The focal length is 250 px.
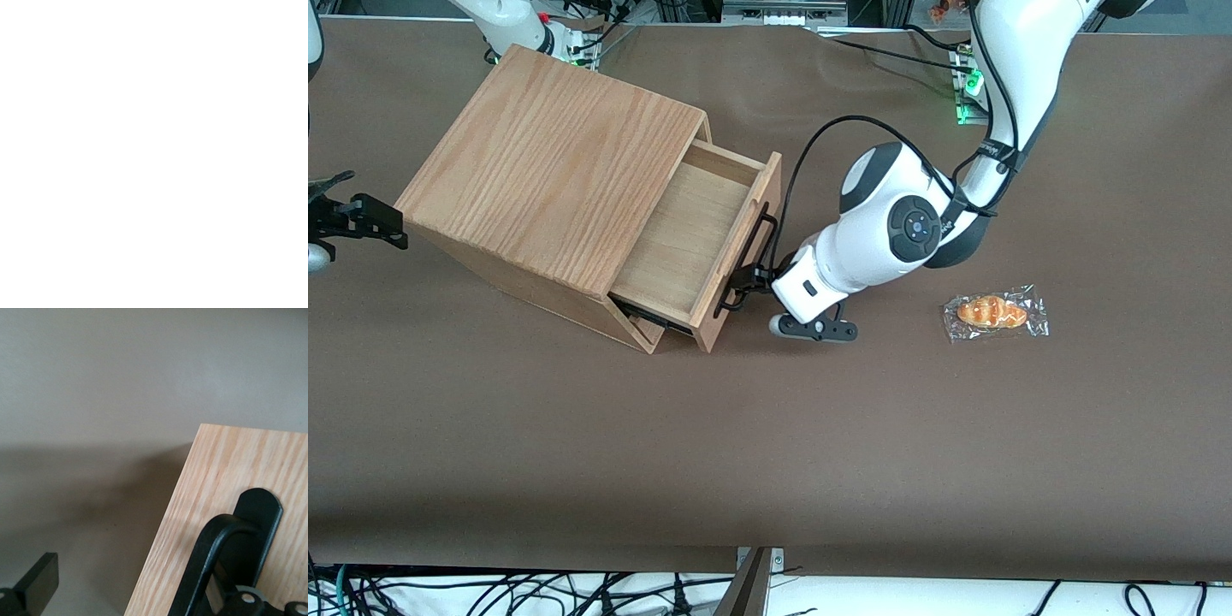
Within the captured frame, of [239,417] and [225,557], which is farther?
[239,417]

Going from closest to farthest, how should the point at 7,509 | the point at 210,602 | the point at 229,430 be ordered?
the point at 210,602 < the point at 229,430 < the point at 7,509

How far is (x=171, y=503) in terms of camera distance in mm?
203

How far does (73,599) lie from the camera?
1.216ft

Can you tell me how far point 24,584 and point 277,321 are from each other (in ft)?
1.800

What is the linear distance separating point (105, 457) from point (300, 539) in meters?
0.262

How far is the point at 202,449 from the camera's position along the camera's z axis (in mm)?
205

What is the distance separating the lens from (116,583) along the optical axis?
0.404 meters

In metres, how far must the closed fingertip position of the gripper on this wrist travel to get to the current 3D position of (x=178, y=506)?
0.053

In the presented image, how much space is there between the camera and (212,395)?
0.421 m

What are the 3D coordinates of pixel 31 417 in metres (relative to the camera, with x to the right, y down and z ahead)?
(-0.146, -0.053, 0.292)

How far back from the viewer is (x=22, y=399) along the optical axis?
0.284 meters

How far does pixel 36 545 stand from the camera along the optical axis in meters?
0.325

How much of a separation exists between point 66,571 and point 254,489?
0.308m

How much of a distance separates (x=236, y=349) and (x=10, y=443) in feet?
1.244

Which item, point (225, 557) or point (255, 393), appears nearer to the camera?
point (225, 557)

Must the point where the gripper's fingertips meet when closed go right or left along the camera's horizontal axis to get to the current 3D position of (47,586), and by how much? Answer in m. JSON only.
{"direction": "left", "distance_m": 0.040}

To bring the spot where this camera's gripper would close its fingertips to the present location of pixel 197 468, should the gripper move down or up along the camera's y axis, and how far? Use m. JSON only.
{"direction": "up", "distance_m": 0.049}

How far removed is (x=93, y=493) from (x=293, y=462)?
264mm

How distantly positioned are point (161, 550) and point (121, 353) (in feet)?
0.846

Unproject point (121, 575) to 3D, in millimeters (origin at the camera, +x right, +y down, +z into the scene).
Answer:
(-54, 187, 405)

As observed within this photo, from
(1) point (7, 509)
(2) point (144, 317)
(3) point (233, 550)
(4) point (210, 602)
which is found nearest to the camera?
(4) point (210, 602)

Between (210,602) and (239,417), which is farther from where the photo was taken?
(239,417)

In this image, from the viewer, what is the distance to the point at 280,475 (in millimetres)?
159

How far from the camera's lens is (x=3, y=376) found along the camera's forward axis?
0.886 ft

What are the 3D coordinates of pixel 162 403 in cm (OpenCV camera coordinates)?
(1.2, -8.7, 37.6)

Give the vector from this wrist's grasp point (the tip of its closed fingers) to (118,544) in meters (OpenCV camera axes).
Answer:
(-0.039, 0.076, 0.227)
